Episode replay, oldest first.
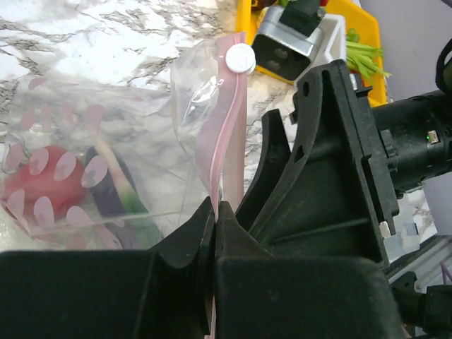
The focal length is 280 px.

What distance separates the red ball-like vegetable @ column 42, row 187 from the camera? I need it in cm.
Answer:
29.9
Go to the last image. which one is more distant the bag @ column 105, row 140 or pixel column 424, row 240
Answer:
pixel column 424, row 240
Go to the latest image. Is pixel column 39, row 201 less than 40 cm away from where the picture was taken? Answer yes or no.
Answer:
yes
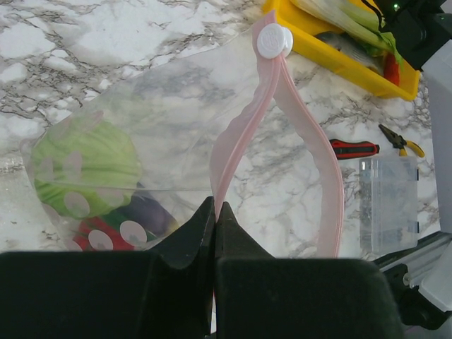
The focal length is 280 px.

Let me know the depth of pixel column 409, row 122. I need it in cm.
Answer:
66.3
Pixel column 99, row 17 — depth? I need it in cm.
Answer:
36.8
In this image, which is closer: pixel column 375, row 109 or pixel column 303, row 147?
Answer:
pixel column 303, row 147
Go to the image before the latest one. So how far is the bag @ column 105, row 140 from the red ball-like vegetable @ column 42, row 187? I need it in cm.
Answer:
8.8
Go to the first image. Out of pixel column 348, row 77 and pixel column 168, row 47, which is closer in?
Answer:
pixel column 348, row 77
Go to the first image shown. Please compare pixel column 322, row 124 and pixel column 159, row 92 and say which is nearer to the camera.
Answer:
pixel column 322, row 124
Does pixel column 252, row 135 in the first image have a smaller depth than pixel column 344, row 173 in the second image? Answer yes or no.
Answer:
yes
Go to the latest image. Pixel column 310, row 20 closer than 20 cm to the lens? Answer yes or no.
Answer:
no
